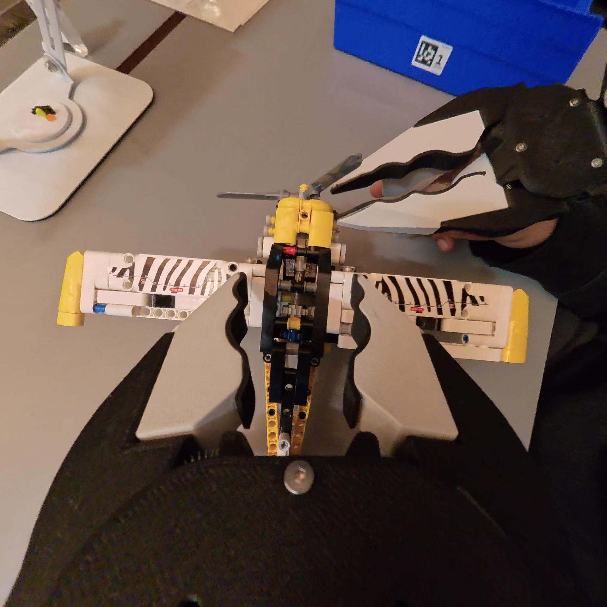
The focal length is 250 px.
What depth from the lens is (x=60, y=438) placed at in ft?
0.702

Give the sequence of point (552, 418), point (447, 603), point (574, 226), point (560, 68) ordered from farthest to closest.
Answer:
point (560, 68) > point (552, 418) > point (574, 226) > point (447, 603)

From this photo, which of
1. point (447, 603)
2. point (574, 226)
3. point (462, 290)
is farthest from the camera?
point (574, 226)

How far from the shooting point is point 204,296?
6.19 inches

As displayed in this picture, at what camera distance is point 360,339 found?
0.355 feet

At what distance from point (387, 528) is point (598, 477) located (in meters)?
0.309

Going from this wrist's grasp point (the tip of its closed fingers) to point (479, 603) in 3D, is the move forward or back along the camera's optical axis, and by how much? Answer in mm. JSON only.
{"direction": "back", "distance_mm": 116}

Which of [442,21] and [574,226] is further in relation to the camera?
[442,21]

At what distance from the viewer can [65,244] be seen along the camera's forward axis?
26.4 cm

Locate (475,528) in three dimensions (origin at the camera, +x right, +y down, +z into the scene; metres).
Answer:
(0.030, 0.039, 0.044)

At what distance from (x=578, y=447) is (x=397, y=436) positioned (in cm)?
29.6

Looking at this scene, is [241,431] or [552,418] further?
[552,418]

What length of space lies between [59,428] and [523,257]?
0.438 m

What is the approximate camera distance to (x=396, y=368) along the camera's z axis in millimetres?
79

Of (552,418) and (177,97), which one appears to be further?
(177,97)

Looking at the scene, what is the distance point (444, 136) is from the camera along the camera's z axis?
161mm

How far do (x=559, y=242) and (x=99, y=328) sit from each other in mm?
417

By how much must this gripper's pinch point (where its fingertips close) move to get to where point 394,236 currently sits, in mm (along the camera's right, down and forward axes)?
(99, -59, 126)

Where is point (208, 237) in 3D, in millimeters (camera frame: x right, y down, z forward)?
(-101, -70, 272)

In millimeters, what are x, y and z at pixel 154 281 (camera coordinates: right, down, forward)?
(-92, -13, 157)

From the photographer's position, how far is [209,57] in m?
0.348

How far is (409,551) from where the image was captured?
0.135 feet

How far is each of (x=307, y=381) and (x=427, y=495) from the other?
11.0 centimetres

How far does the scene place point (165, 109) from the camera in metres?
0.320

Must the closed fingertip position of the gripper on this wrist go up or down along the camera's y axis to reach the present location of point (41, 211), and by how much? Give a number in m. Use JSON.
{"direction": "up", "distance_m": 0.082}

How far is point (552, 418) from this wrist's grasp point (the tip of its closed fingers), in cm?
29.2

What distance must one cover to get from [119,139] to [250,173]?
16.4 cm
